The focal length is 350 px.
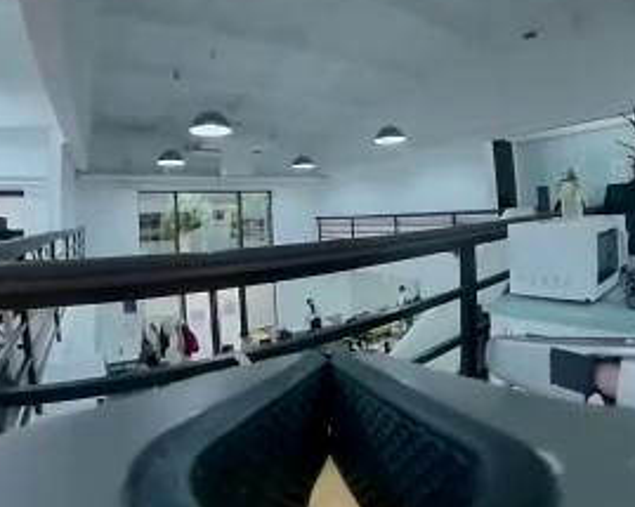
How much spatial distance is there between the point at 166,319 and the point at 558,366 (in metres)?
8.746

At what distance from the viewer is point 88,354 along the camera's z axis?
108.96 inches

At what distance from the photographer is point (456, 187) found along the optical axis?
20.073 feet

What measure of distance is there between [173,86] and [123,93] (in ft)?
3.305

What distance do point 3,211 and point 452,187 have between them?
7.353 meters

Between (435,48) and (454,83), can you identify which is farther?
(454,83)

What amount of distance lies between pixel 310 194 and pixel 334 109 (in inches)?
78.73

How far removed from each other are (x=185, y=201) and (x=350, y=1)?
479.0cm

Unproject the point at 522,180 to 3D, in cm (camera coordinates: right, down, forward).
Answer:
(369.9, -122.1, 573.2)

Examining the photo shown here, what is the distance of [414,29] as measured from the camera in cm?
439.2

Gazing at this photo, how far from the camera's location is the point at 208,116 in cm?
405.3

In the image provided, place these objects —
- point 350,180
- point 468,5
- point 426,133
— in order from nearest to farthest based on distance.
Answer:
point 468,5
point 426,133
point 350,180

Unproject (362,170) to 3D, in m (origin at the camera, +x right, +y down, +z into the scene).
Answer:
(0.929, -1.704, 7.186)

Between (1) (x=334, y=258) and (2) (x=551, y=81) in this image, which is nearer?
(1) (x=334, y=258)

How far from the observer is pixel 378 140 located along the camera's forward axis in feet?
19.294

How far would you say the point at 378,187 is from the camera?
7.020 metres

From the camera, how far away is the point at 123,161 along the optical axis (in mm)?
6279

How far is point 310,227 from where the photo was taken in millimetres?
7921

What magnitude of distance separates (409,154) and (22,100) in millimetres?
6554

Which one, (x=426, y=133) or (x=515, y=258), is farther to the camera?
(x=426, y=133)

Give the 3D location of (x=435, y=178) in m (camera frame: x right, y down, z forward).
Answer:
(2.208, -1.375, 6.316)

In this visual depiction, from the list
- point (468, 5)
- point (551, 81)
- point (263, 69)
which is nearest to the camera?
point (468, 5)

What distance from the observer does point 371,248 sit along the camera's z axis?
0.983 metres
